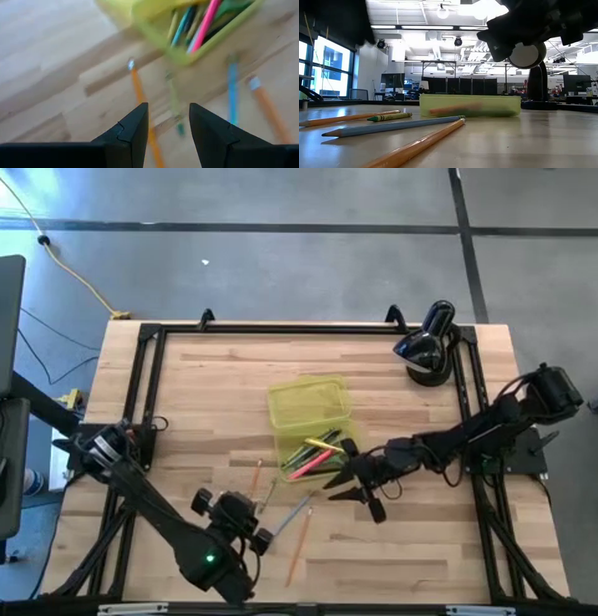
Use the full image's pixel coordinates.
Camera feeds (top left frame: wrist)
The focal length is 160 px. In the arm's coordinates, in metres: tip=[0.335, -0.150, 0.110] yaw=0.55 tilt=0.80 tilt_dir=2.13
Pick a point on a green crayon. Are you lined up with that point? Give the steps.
Green crayon: pixel (174, 105)
Spot straight below the gripper: (165, 134)
Offset right in the picture ≈ 0.013 m
Offset up in the picture ≈ 0.038 m
Picture right, in the arm's axes = (cos(yaw), sin(yaw)) = (cos(0.55), sin(0.55)) = (0.853, 0.523)
Picture up, in the arm's axes = (-sin(yaw), cos(yaw)) = (-0.523, 0.853)
Move = offset right × picture right + offset up × picture up = 0.013 × (0.853, 0.523) + 0.038 × (-0.523, 0.853) = (-0.009, 0.039) m
Goal = tip + move = (0.335, -0.150) + (-0.009, 0.039) = (0.326, -0.111) m
Length of the move = √((-0.009)² + 0.039²) = 0.040 m
Lined up (within 0.02 m)? 0.040 ≥ 0.02, so no
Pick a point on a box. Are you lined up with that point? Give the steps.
Box: pixel (144, 12)
Spot straight below the gripper: (165, 134)
Offset right in the picture ≈ -0.033 m
Offset up in the picture ≈ 0.210 m
Picture right, in the arm's axes = (cos(yaw), sin(yaw)) = (cos(0.55), sin(0.55)) = (0.853, 0.523)
Picture up, in the arm's axes = (-sin(yaw), cos(yaw)) = (-0.523, 0.853)
Move = offset right × picture right + offset up × picture up = -0.033 × (0.853, 0.523) + 0.210 × (-0.523, 0.853) = (-0.138, 0.162) m
Goal = tip + move = (0.335, -0.150) + (-0.138, 0.162) = (0.197, 0.012) m
Length of the move = √((-0.138)² + 0.162²) = 0.213 m
Lined up (within 0.02 m)? 0.213 ≥ 0.02, so no
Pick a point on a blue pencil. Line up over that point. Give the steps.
Blue pencil: pixel (233, 91)
Spot straight below the gripper: (165, 134)
Offset right in the picture ≈ 0.093 m
Offset up in the picture ≈ 0.053 m
Picture right, in the arm's axes = (cos(yaw), sin(yaw)) = (cos(0.55), sin(0.55)) = (0.853, 0.523)
Picture up, in the arm's axes = (-sin(yaw), cos(yaw)) = (-0.523, 0.853)
Move = offset right × picture right + offset up × picture up = 0.093 × (0.853, 0.523) + 0.053 × (-0.523, 0.853) = (0.052, 0.094) m
Goal = tip + move = (0.335, -0.150) + (0.052, 0.094) = (0.387, -0.056) m
Length of the move = √(0.052² + 0.094²) = 0.107 m
Lined up already (within 0.02 m)? 0.107 ≥ 0.02, so no
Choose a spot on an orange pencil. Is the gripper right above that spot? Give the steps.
Orange pencil: pixel (140, 94)
Spot straight below the gripper: (165, 134)
Offset right in the picture ≈ -0.033 m
Offset up in the picture ≈ 0.054 m
Picture right, in the arm's axes = (cos(yaw), sin(yaw)) = (cos(0.55), sin(0.55)) = (0.853, 0.523)
Picture up, in the arm's axes = (-sin(yaw), cos(yaw)) = (-0.523, 0.853)
Move = offset right × picture right + offset up × picture up = -0.033 × (0.853, 0.523) + 0.054 × (-0.523, 0.853) = (-0.056, 0.029) m
Goal = tip + move = (0.335, -0.150) + (-0.056, 0.029) = (0.279, -0.121) m
Length of the move = √((-0.056)² + 0.029²) = 0.063 m
Lined up (within 0.02 m)? 0.063 ≥ 0.02, so no
